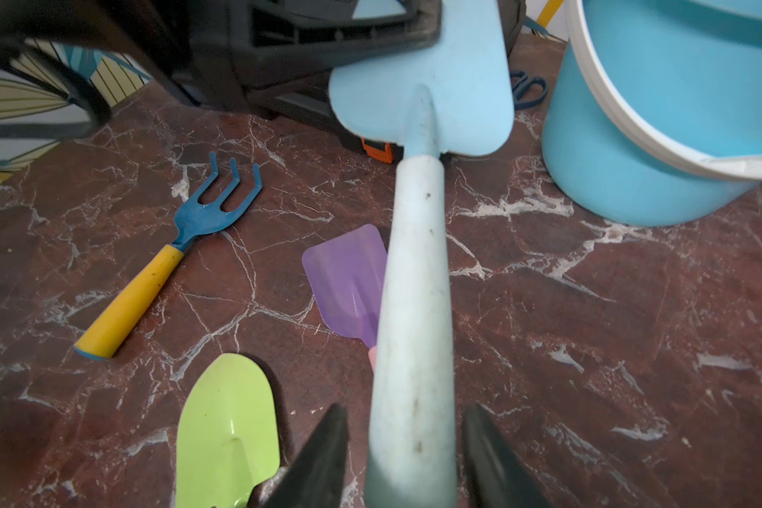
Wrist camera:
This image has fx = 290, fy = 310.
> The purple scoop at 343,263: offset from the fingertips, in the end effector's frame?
57 millimetres to the left; 38 millimetres down; 170 millimetres forward.
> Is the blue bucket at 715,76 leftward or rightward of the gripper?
Right.
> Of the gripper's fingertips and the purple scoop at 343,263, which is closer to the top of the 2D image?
The purple scoop at 343,263.
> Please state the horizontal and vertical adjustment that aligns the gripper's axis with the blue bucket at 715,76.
163 millimetres to the right; 98 millimetres up.
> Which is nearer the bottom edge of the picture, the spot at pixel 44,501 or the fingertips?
The spot at pixel 44,501.
